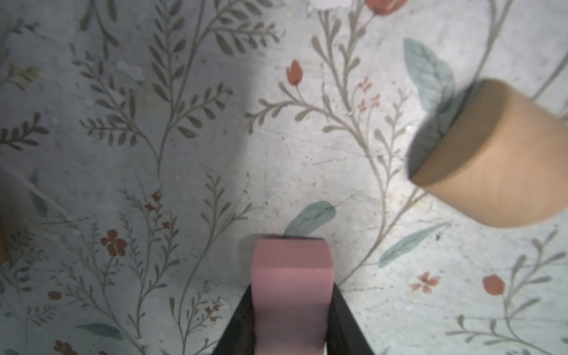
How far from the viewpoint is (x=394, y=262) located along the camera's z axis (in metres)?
0.086

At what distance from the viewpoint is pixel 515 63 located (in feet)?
0.192

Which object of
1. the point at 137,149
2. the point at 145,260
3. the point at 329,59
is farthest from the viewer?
the point at 145,260

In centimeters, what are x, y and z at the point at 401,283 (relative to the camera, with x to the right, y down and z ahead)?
(5.0, 4.2, 9.0)

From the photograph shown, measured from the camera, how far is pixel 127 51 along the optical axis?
74 mm

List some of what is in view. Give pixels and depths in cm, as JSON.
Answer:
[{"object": "upright tan cylinder", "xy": [500, 152], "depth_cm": 5.2}, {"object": "pale pink block", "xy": [290, 266], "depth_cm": 7.4}]

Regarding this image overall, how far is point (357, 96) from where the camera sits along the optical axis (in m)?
0.068

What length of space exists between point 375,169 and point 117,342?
0.176 metres

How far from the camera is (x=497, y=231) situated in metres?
0.076

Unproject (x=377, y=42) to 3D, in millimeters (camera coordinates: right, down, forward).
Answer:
(28, -38, 62)

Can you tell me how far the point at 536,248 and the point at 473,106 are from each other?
0.061 metres

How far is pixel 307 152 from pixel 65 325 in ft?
0.589

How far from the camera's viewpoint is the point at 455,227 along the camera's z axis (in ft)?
0.255

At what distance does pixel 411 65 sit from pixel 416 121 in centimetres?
1.6

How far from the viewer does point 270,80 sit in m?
0.070

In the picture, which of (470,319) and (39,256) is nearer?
(470,319)

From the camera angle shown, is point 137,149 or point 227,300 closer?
point 137,149

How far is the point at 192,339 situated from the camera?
0.123 metres
